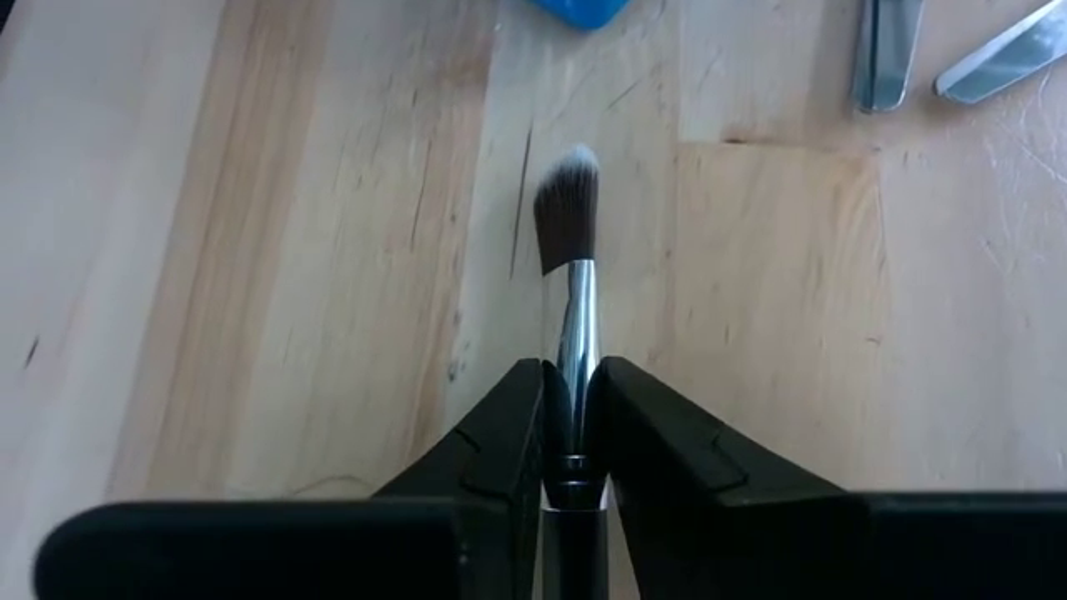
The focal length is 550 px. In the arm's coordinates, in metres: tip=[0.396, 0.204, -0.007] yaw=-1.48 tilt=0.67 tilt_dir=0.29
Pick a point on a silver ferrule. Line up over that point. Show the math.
Silver ferrule: pixel (581, 325)
Going straight down, the gripper lands at: (580, 393)
Gap right in the image ≈ 0.001 m
Gap up in the image ≈ 0.010 m
Image right, in the arm's axes = (cos(yaw), sin(yaw)) = (cos(-1.48), sin(-1.48)) = (0.091, -0.996)
Image up, in the arm's axes = (-sin(yaw), cos(yaw)) = (0.996, 0.091)
Move = gap right * image right + gap up * image up = 0.001 * (0.091, -0.996) + 0.010 * (0.996, 0.091) = (0.010, 0.000) m
Goal = tip + move = (0.396, 0.204) + (0.010, 0.000) = (0.406, 0.204) m
Length of the move = sqrt(0.010^2 + 0.000^2) = 0.010 m
Lined up before the move (within 0.02 m)? 0.010 < 0.02, so yes
